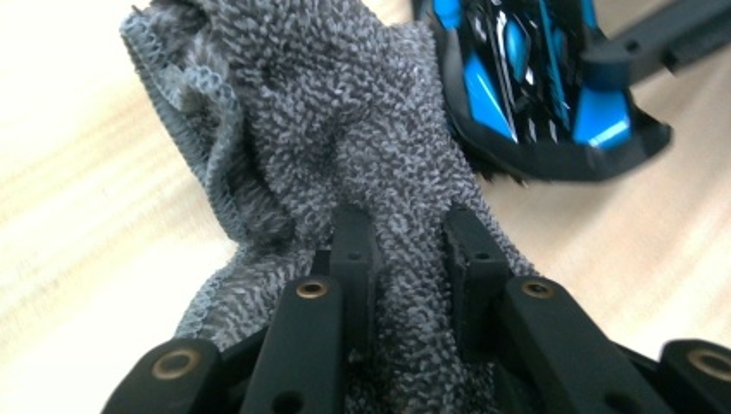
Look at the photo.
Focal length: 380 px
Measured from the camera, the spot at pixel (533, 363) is 0.06 m away.
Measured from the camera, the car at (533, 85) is 0.11 m away.
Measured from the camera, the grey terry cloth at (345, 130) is 0.09 m away.
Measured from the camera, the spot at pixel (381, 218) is 0.08 m away.
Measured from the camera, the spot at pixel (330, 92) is 0.08 m away.
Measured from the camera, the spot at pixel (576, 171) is 0.11 m away.
